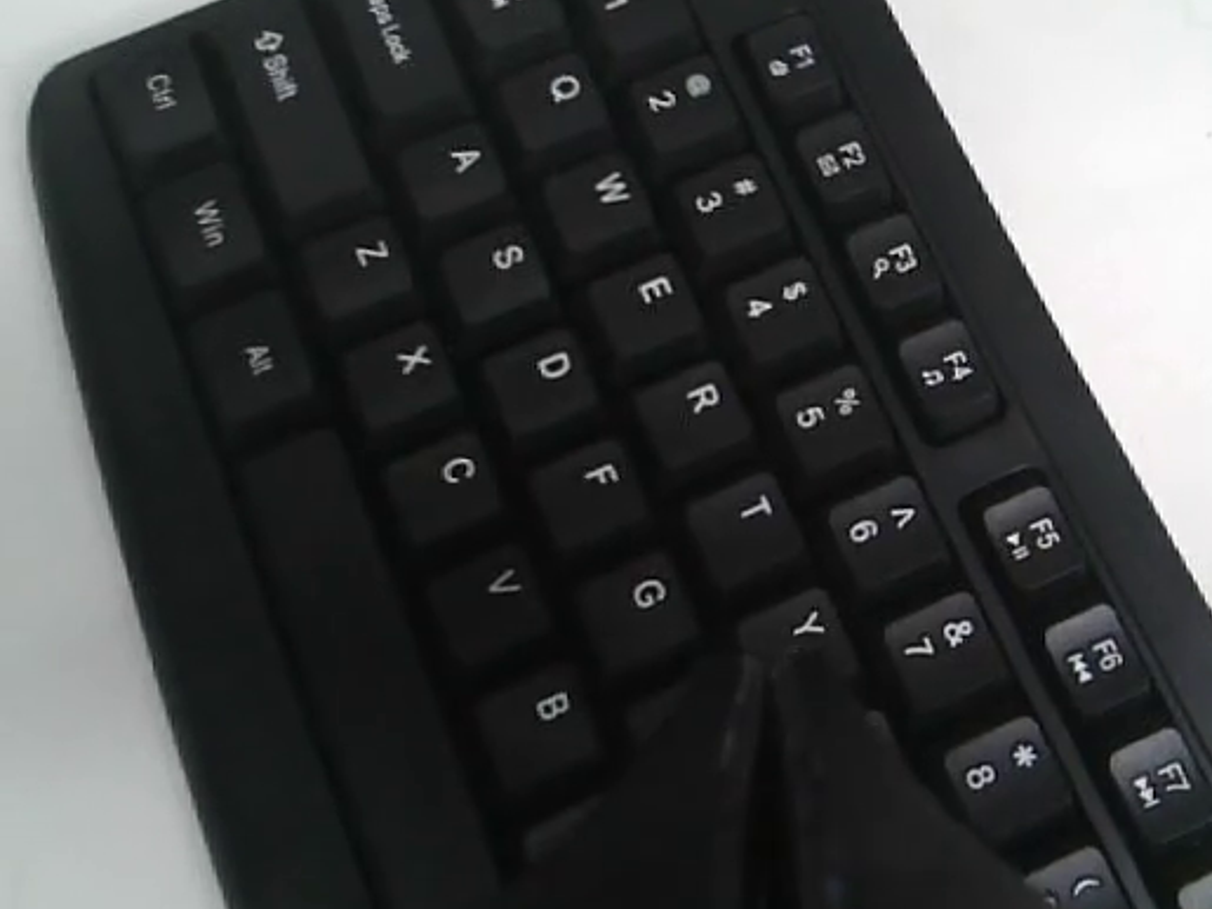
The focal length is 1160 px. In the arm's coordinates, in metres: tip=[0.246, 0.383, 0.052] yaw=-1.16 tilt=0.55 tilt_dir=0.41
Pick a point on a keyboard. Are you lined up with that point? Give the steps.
Keyboard: at (561, 330)
Going straight down, the gripper lands at: (754, 773)
Gap right in the image ≈ -0.030 m
Gap up in the image ≈ 0.066 m
Image right, in the arm's axes = (cos(yaw), sin(yaw)) = (cos(-1.16), sin(-1.16)) = (0.399, -0.917)
Image up, in the arm's axes = (-sin(yaw), cos(yaw)) = (0.917, 0.399)
Move = gap right × image right + gap up × image up = -0.030 × (0.399, -0.917) + 0.066 × (0.917, 0.399) = (0.049, 0.054) m
Target = tip + move = (0.246, 0.383) + (0.049, 0.054) = (0.295, 0.437) m
Distance to move = √(0.049² + 0.054²) = 0.073 m
Lined up (within 0.02 m)? 0.073 ≥ 0.02, so no
